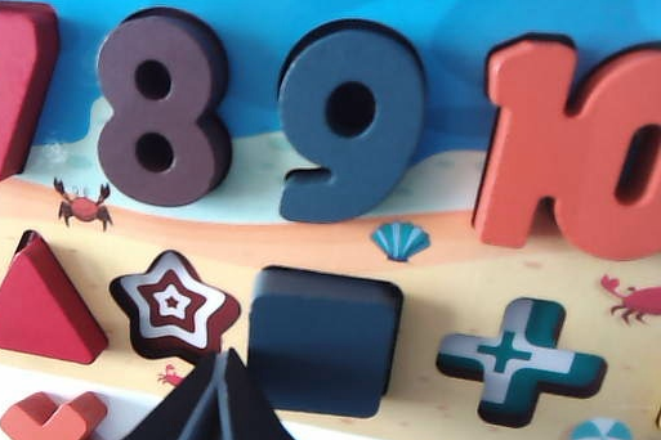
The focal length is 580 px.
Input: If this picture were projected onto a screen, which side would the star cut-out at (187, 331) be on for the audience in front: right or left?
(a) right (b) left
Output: (b) left
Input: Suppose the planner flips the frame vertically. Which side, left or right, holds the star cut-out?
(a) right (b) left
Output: (b) left
